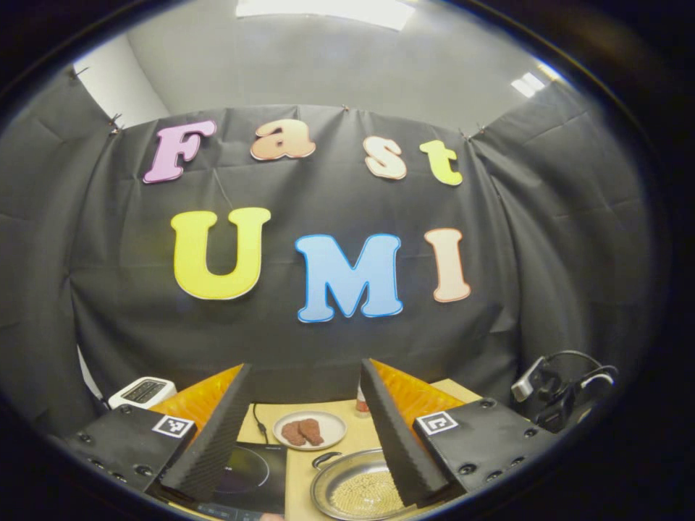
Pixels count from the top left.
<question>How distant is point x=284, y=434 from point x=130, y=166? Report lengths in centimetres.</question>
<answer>125.8 centimetres</answer>
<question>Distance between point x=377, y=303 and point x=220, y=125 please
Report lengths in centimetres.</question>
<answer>101.6 centimetres</answer>
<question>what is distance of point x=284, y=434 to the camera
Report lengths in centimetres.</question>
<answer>45.1 centimetres</answer>
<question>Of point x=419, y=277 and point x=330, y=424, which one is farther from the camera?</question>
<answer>Point x=419, y=277</answer>
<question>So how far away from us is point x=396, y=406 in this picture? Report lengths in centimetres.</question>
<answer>8.8 centimetres</answer>
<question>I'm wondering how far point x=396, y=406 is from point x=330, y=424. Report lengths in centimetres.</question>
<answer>65.2 centimetres</answer>
